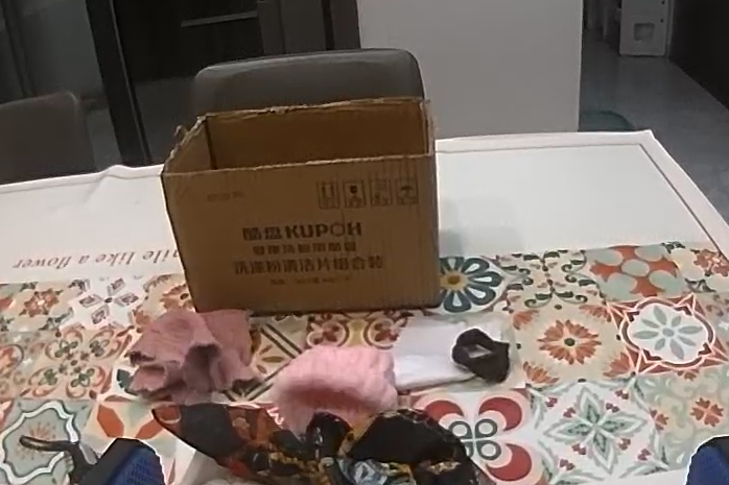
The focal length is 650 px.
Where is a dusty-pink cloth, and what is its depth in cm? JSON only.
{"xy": [185, 354], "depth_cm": 48.5}
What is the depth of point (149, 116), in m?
3.05
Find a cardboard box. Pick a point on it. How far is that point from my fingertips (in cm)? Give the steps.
Where the fingertips would meet: pixel (430, 432), depth ≈ 12.9 cm
Cardboard box: pixel (296, 208), depth ≈ 51.5 cm
Ahead = object depth - fingertip depth = 51.5 - 12.9 = 38.6 cm
Right of the fingertips ≈ -10.6 cm
Down from the fingertips ≈ -7.5 cm
Total distance = √(ahead² + right² + down²) = √(38.6² + (-10.6)² + (-7.5)²) = 40.7 cm
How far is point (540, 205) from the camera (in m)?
0.73
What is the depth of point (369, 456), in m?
0.40
